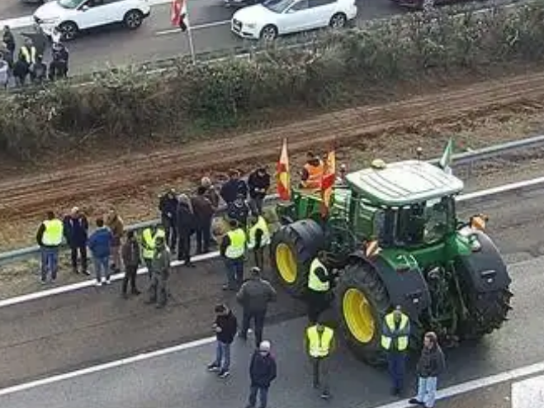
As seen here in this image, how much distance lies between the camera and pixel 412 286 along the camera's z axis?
14129mm

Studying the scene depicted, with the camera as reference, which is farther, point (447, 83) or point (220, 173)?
point (447, 83)

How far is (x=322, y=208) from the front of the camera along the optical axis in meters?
16.3

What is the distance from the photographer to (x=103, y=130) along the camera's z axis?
21.8 m

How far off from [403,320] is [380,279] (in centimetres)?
70

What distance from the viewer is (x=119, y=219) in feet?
56.7

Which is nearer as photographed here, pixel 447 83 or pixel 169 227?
pixel 169 227

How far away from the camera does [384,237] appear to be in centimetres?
1459

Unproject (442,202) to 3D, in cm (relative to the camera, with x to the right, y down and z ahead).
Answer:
(224, -2, 1480)

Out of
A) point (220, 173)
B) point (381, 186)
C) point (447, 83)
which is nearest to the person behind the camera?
point (381, 186)

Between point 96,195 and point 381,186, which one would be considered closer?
point 381,186

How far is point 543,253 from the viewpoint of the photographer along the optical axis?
18265mm

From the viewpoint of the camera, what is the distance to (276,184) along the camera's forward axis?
19.7 m

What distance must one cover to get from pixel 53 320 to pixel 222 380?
2916 millimetres

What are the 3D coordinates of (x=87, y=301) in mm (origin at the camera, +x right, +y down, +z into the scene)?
(-2851, 1506, 16416)

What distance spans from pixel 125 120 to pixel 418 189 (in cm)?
882

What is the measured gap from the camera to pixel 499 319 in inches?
593

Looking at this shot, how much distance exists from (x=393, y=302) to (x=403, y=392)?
1.34 m

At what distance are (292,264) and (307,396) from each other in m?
2.46

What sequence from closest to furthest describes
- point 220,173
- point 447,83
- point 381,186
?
point 381,186 → point 220,173 → point 447,83

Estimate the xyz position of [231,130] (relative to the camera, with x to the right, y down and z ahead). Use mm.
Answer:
(-859, -1535, 22677)

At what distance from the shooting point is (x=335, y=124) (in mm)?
23137

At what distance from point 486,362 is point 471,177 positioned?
6188 mm
